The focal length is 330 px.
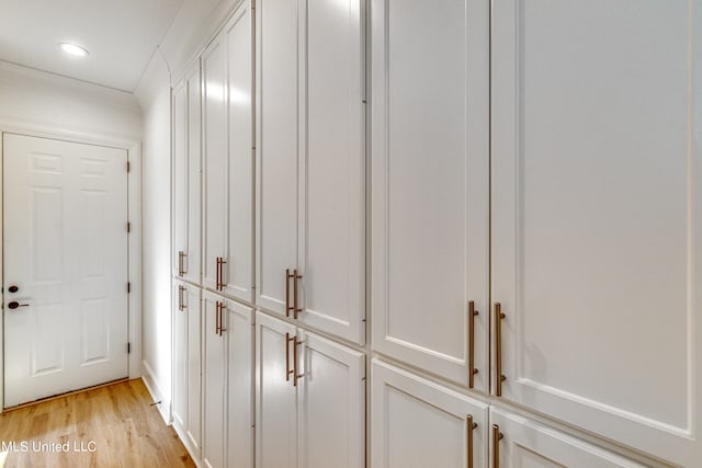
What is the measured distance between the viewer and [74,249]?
297 centimetres

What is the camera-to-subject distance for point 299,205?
1178mm

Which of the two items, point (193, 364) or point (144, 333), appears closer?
point (193, 364)

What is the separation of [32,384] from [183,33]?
3.08 m

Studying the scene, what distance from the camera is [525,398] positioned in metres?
0.63

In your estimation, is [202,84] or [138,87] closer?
[202,84]

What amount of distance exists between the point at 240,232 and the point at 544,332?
4.26ft

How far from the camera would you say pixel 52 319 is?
9.46 ft

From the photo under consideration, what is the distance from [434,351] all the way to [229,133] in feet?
4.66

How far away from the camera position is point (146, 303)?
10.8 ft

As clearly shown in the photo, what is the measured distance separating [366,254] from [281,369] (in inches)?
26.2

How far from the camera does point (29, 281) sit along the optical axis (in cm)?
277

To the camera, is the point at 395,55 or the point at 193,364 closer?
the point at 395,55

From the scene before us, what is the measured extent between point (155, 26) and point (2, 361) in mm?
2830

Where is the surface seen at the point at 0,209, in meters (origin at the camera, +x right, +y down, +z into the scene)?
(-2.74, -0.19, 2.61)

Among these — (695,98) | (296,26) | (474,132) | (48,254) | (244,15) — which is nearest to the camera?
(695,98)

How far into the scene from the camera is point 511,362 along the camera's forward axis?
643 mm

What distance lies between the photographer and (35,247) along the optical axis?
9.16ft

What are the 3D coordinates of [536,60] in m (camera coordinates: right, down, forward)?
(0.34, -0.32, 0.61)

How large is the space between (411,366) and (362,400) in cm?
22

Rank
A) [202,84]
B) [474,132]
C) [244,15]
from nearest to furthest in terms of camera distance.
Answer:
[474,132] → [244,15] → [202,84]

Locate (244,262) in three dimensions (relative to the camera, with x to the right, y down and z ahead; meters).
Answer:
(-0.49, 0.13, 1.53)

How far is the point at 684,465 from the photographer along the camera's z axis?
0.47 meters
